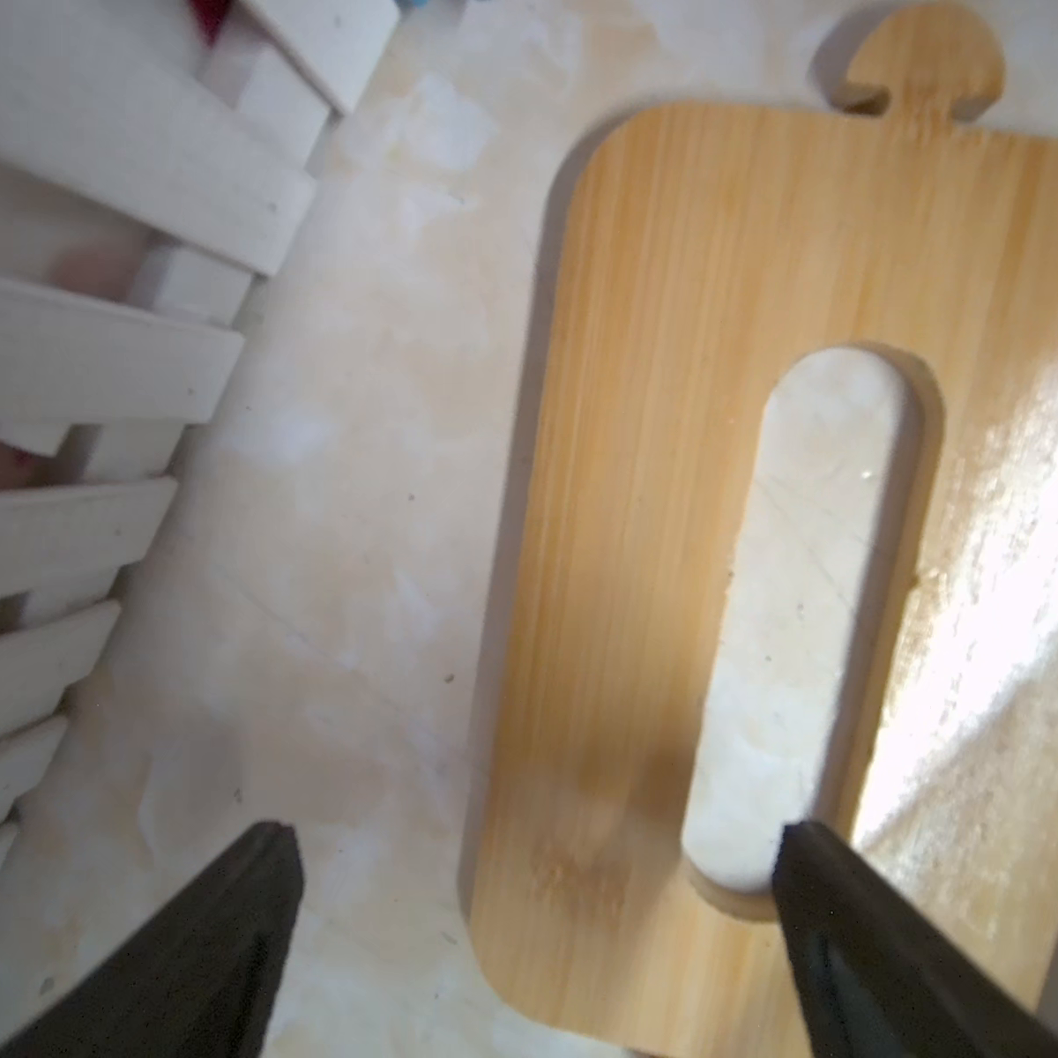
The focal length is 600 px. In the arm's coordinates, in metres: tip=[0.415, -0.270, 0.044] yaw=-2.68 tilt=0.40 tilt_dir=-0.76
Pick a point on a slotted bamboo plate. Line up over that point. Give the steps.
Slotted bamboo plate: pixel (1041, 270)
Where the gripper would land: (550, 768)
Error right in the image ~ 0.083 m
Error up in the image ~ 0.090 m
Image right, in the arm's axes = (cos(yaw), sin(yaw)) = (cos(-2.68), sin(-2.68)) = (-0.895, -0.445)
Image up, in the arm's axes = (-sin(yaw), cos(yaw)) = (0.445, -0.895)
Move = error right * image right + error up * image up = 0.083 * (-0.895, -0.445) + 0.090 * (0.445, -0.895) = (-0.034, -0.117) m
Goal = tip + move = (0.415, -0.270) + (-0.034, -0.117) = (0.381, -0.387) m
Length of the move = sqrt((-0.034)**2 + (-0.117)**2) = 0.122 m
Lined up to begin with (within 0.02 m)? 0.122 >= 0.02, so no
